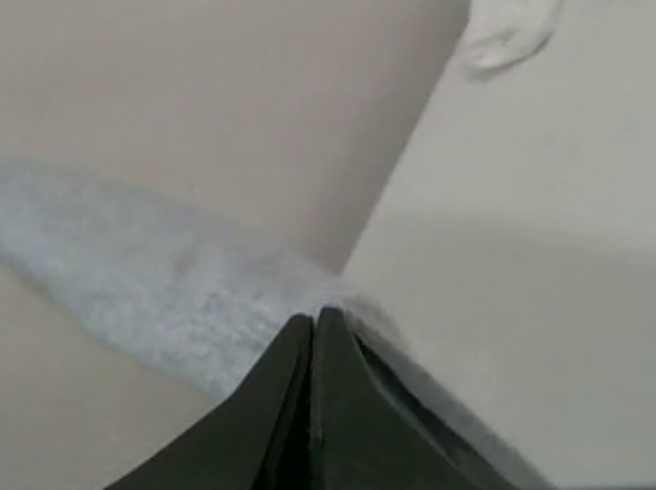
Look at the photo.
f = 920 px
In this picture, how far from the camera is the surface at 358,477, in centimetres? around 8.3 centimetres
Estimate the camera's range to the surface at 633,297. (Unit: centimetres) around 64.1 centimetres
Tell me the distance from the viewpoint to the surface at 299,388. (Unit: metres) around 0.113 metres
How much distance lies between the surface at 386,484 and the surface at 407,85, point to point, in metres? around 1.044 metres
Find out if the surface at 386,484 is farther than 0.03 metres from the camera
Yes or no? yes
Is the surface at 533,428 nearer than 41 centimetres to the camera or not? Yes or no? no
